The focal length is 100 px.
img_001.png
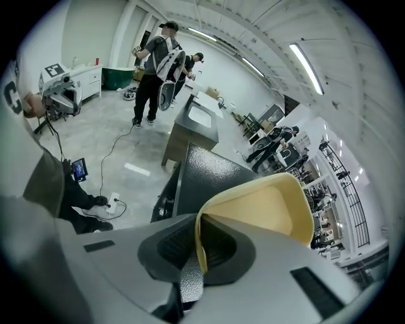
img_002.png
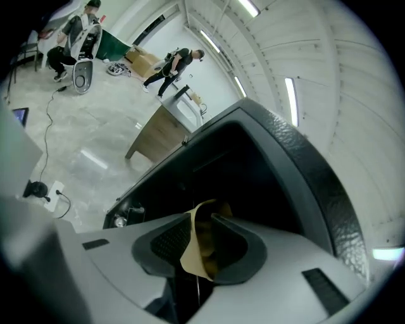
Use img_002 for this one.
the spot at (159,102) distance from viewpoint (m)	2.1
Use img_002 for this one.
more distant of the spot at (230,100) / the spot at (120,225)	spot at (230,100)
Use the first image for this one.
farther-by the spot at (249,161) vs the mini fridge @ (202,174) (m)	2.6
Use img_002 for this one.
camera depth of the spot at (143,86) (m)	1.8
